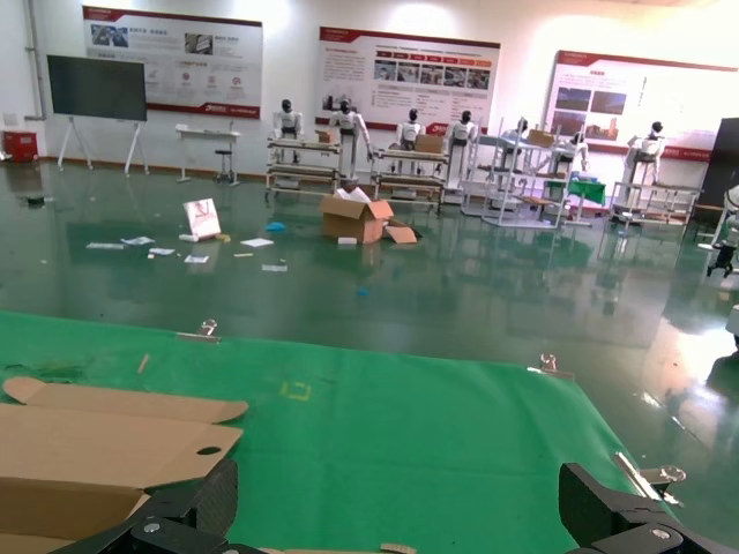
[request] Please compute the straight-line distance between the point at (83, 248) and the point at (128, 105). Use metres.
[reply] 4.73
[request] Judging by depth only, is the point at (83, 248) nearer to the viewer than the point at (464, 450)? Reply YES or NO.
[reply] NO.
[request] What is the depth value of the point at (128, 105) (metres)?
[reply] 7.23
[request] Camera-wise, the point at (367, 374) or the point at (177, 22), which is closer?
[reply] point at (367, 374)
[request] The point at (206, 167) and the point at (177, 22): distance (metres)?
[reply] 2.26
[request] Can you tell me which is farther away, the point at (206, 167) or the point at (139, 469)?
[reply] point at (206, 167)
